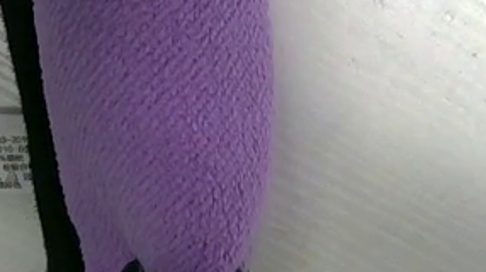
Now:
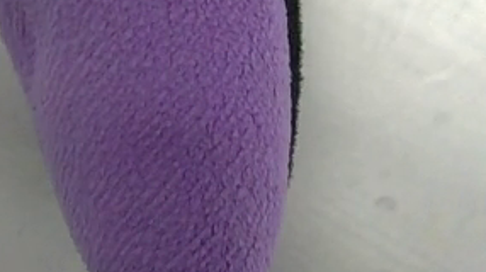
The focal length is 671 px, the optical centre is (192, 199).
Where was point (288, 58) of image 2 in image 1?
moved
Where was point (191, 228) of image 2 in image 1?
moved
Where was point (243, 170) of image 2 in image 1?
moved
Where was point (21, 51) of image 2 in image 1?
moved
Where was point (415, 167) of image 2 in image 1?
out of view
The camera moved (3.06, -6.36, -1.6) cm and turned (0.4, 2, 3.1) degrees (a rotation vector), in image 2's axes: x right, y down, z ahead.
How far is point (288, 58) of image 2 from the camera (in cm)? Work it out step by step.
In image 1: it moved, so can't triangulate
Depth ≈ 11.1 cm
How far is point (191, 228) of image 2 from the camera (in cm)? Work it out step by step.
In image 1: it moved, so can't triangulate
Depth ≈ 10.4 cm
